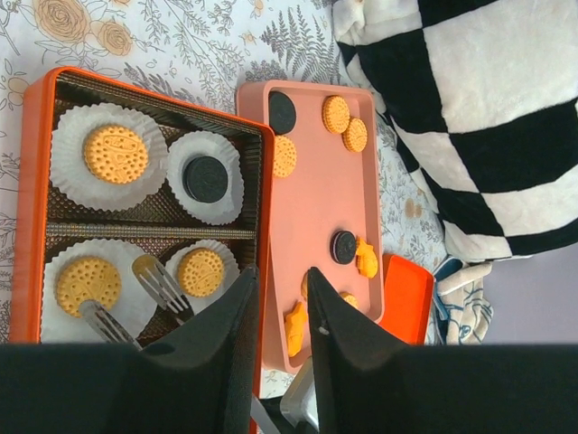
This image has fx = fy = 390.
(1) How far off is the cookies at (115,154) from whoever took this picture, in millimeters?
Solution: Approximately 312 millimeters
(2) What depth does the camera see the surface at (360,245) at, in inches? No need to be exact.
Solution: Approximately 22 inches
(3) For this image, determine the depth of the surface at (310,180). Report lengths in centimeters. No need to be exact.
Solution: Approximately 49 centimeters
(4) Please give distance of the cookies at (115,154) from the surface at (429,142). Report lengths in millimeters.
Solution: Approximately 452 millimeters
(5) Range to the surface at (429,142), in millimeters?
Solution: Approximately 587 millimeters
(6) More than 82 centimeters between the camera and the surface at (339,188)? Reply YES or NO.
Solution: NO
